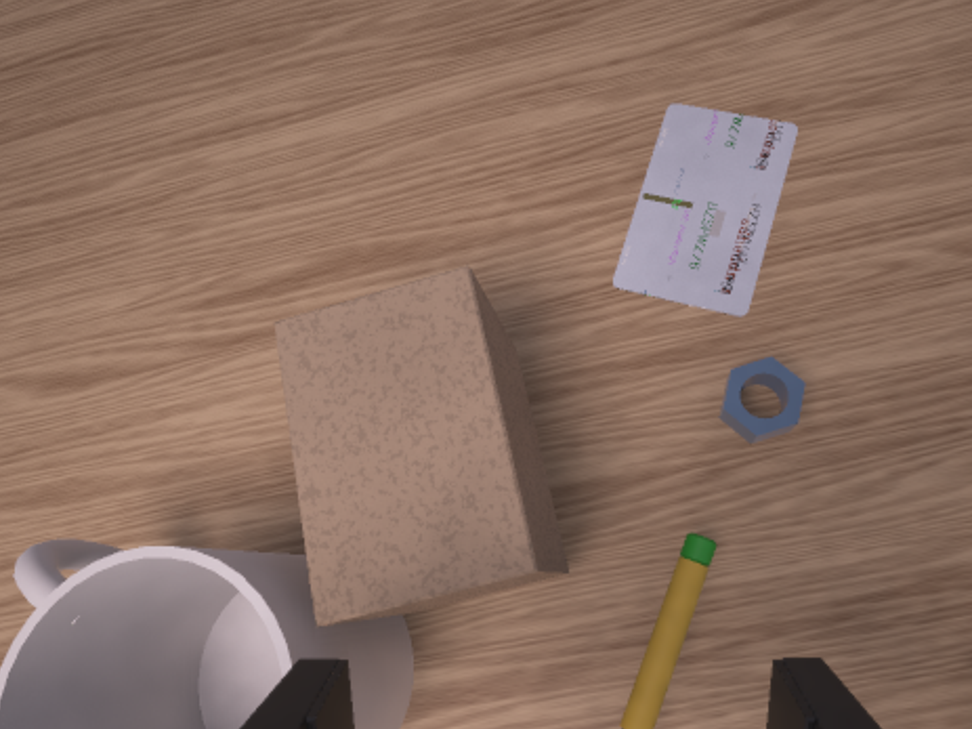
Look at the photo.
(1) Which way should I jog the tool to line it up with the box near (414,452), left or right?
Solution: left
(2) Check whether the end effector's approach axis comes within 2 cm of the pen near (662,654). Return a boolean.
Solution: false
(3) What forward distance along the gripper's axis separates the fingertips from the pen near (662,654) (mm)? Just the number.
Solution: 73
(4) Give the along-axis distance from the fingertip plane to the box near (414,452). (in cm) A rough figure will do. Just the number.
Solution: 5
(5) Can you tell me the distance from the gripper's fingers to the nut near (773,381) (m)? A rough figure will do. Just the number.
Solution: 0.14
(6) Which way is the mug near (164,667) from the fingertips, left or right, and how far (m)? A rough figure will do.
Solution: left by 0.14
